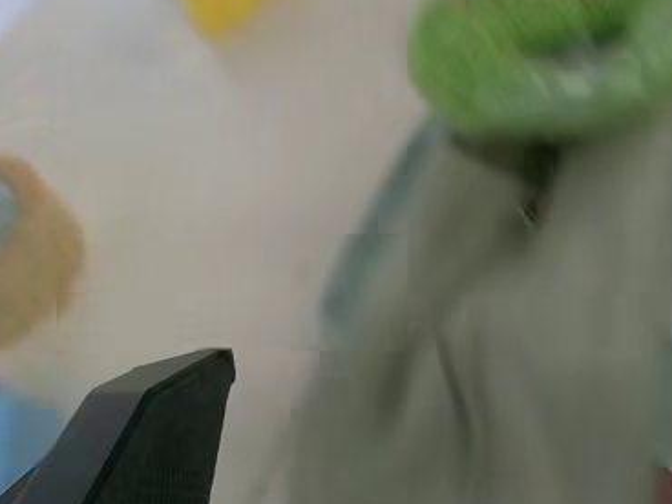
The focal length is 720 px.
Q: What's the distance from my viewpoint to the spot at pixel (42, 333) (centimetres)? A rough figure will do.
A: The depth of the spot at pixel (42, 333) is 40 cm.
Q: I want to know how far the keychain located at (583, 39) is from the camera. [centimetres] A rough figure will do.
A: In camera coordinates, the keychain located at (583, 39) has a depth of 16 cm.
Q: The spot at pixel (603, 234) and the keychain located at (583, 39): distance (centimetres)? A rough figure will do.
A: Straight-line distance, the spot at pixel (603, 234) to the keychain located at (583, 39): 5 cm.
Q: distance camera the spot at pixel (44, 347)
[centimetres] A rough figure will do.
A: The distance between the lens and the spot at pixel (44, 347) is 40 cm.
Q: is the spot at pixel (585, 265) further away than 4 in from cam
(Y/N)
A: Y
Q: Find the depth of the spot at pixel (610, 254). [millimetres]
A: The spot at pixel (610, 254) has a depth from the camera of 137 mm.
